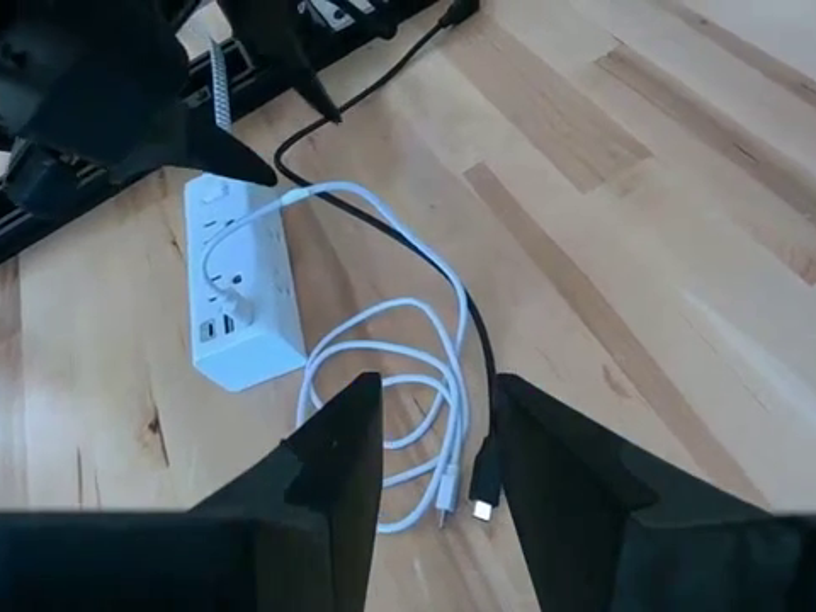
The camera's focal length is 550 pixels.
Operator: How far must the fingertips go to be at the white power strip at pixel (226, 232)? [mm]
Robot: 228 millimetres
